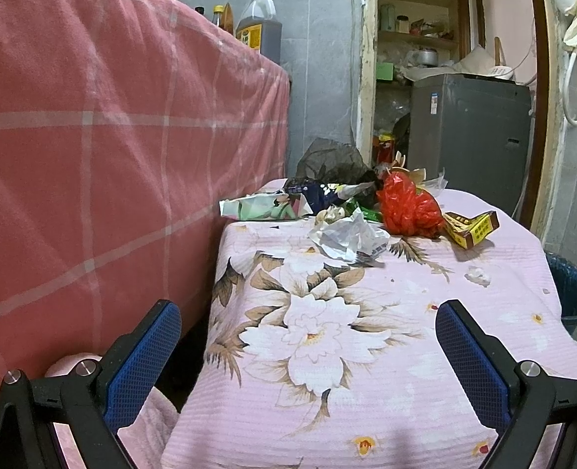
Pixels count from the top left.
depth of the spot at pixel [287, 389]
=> I'd say 16.4 centimetres.
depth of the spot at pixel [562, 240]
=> I'd say 79.5 centimetres.
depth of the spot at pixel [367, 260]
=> I'd say 31.0 centimetres.
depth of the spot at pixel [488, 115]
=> I'd say 103.9 centimetres.
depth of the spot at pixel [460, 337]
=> I'd say 8.6 centimetres.
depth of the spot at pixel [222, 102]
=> I'd say 36.1 centimetres.
